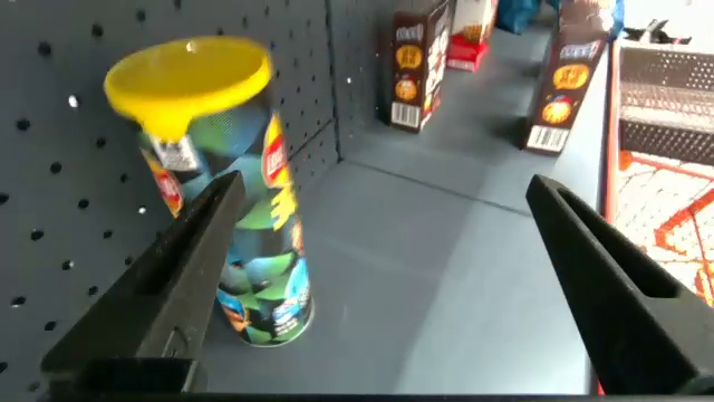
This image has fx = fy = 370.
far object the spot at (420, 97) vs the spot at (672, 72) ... The spot at (672, 72)
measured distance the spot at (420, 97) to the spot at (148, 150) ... 36.4 centimetres
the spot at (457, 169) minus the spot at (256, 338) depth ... 17.1 centimetres
